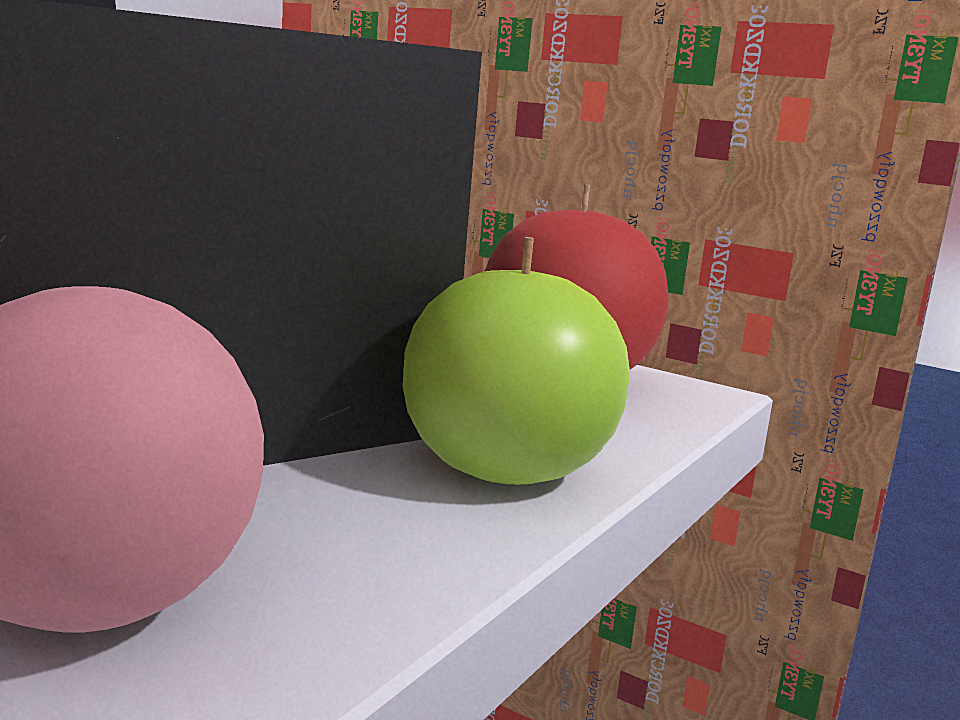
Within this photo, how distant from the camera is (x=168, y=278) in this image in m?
0.245

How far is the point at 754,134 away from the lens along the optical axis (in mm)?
715

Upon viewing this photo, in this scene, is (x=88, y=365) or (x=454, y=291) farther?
(x=454, y=291)

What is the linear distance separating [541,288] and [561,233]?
9.5cm

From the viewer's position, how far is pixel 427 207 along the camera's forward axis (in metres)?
0.285

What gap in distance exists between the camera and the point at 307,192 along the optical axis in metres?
0.261

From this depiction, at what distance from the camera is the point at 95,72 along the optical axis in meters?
0.222

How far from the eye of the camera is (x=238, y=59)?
240mm

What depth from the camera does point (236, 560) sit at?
0.727ft

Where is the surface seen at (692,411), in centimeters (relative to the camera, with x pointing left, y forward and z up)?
(-8.0, 36.0, -1.9)

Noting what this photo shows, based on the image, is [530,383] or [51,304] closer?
[51,304]

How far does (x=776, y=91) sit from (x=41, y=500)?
0.654m

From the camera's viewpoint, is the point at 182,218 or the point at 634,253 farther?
the point at 634,253

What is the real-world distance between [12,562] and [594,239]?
0.775 ft

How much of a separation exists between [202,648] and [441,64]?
17.1 centimetres

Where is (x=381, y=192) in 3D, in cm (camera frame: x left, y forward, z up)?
(2.8, 27.4, 4.8)

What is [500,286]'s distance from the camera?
259 mm
